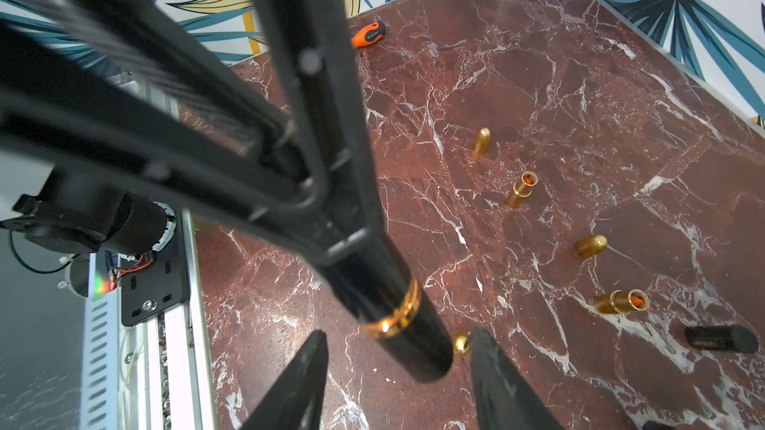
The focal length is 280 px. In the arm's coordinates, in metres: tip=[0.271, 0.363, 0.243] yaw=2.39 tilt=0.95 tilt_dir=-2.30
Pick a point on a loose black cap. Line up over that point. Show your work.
Loose black cap: at (718, 340)
Going straight down, the gripper lands at: (398, 343)
Offset right in the picture ≈ 0.278 m
Offset up in the picture ≈ 0.004 m
Picture right, in the arm's axes = (cos(yaw), sin(yaw)) = (cos(2.39), sin(2.39)) = (-0.731, 0.683)
Picture up, in the arm's axes = (-sin(yaw), cos(yaw)) = (-0.683, -0.731)
Move = offset right × picture right + offset up × picture up = 0.278 × (-0.731, 0.683) + 0.004 × (-0.683, -0.731) = (-0.206, 0.187) m
New position = tip + move = (0.271, 0.363) + (-0.206, 0.187) = (0.065, 0.550) m
Length of the move = √((-0.206)² + 0.187²) = 0.278 m
Already lined up (within 0.02 m)? 0.278 ≥ 0.02, so no
